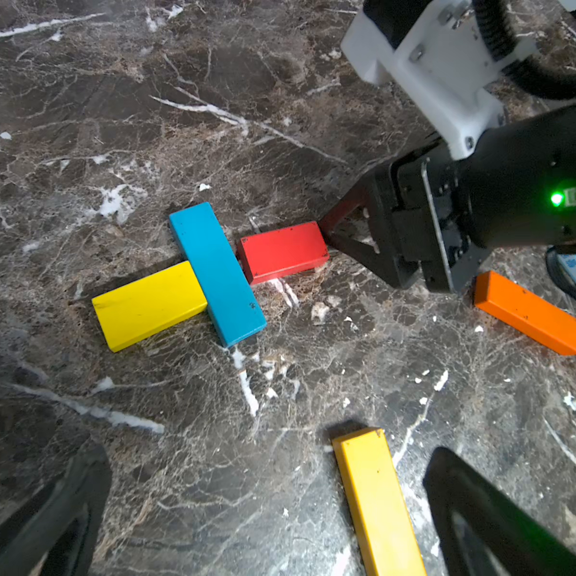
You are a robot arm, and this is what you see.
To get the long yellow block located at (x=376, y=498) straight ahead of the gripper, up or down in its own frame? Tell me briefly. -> It's down in the gripper's frame.
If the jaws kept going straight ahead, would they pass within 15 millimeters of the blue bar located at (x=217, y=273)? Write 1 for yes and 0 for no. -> 0
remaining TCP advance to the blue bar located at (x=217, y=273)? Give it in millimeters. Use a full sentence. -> Measured along the approach axis, the fingertips are short of the blue bar located at (x=217, y=273) by 125 millimeters.
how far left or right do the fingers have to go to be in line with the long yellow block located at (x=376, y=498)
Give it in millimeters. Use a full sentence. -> The side-to-side move that centers the gripper on the long yellow block located at (x=376, y=498) is 66 millimeters right.
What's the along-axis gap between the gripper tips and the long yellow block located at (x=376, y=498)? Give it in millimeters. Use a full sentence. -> The long yellow block located at (x=376, y=498) lies ahead of the gripper tips, along the gripper axis, by 50 millimeters.
